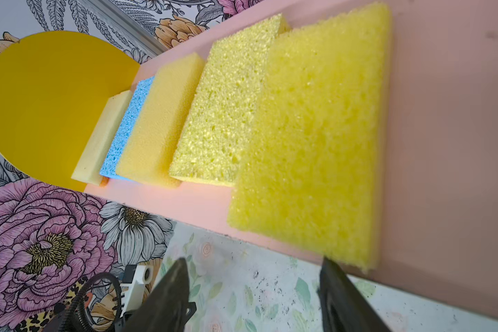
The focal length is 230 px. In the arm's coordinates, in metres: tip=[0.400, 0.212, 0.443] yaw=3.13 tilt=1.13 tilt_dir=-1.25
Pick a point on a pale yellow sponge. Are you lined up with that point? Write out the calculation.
Pale yellow sponge: at (212, 145)
Going straight down, the gripper lands at: (282, 273)
Error right in the image ≈ -0.038 m
Error up in the image ≈ 0.072 m
Image right, in the arm's axes = (cos(yaw), sin(yaw)) = (cos(3.13), sin(3.13)) = (-1.000, 0.012)
Image up, in the arm's axes = (-sin(yaw), cos(yaw)) = (-0.012, -1.000)
Move = error right · image right + error up · image up = -0.038 · (-1.000, 0.012) + 0.072 · (-0.012, -1.000) = (0.037, -0.072) m
Target = tip + move = (0.400, 0.212) + (0.037, -0.072) = (0.437, 0.140) m
Distance to move = √(0.037² + (-0.072)²) = 0.081 m
Lined up (within 0.02 m)? 0.081 ≥ 0.02, so no
